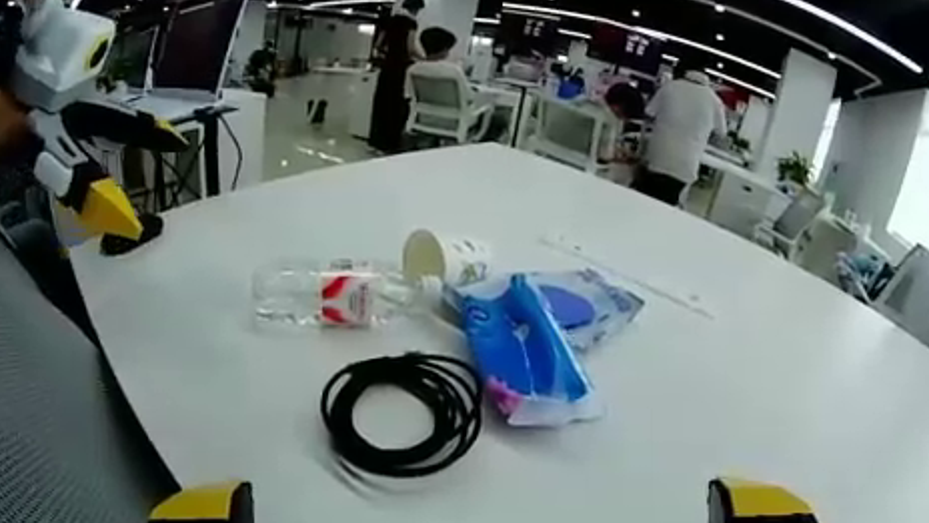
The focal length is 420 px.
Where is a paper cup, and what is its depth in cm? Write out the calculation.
Position in the image: (459, 261)
Opposite edges: (405, 252), (488, 265)
Apparent size = √((488 − 405)² + (265 − 252)²) = 84 px
Real size ≈ 9.0 cm
Distance from the camera = focal length × real size ÷ apparent size = 420 × 9.0 ÷ 84 = 45.0 cm
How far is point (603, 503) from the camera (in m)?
0.263
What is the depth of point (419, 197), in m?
0.720
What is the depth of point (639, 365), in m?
0.413
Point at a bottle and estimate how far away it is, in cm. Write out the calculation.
Position in the image: (343, 291)
Opposite edges: (347, 261), (347, 325)
Apparent size = 325 − 261 = 64 px
Real size ≈ 5.8 cm
Distance from the camera = focal length × real size ÷ apparent size = 420 × 5.8 ÷ 64 = 38.1 cm
